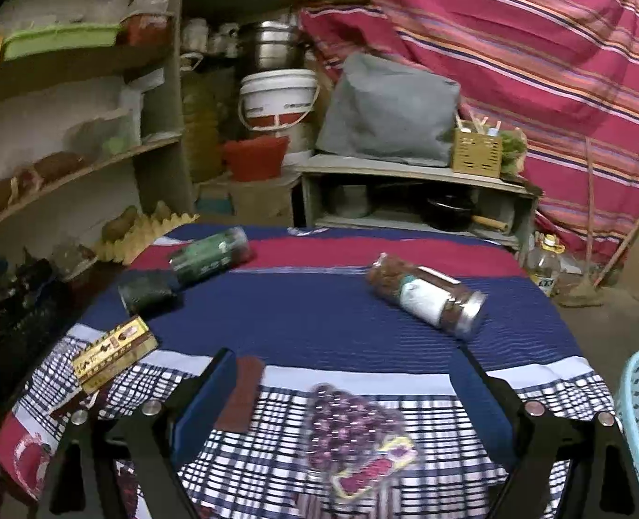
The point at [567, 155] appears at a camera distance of 874 mm.
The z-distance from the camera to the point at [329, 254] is 455 mm.
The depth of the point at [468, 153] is 726 mm.
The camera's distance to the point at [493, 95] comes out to 854 mm.
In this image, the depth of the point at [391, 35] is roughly 851 mm.
